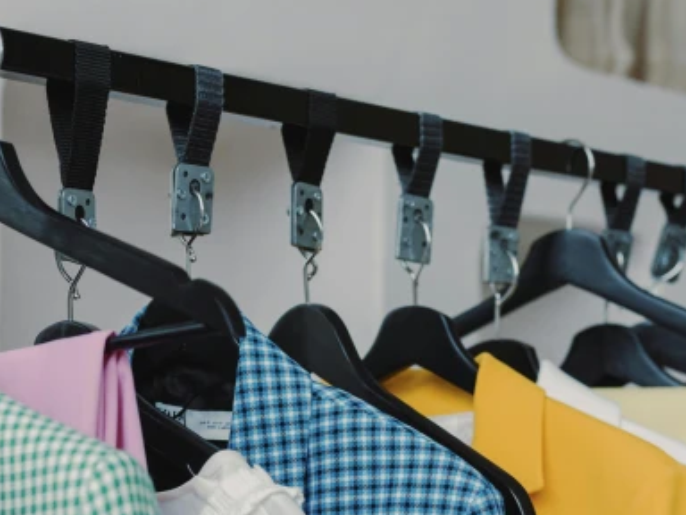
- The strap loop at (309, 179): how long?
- About 0.16 m
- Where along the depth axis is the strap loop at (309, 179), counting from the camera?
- About 1.83 m
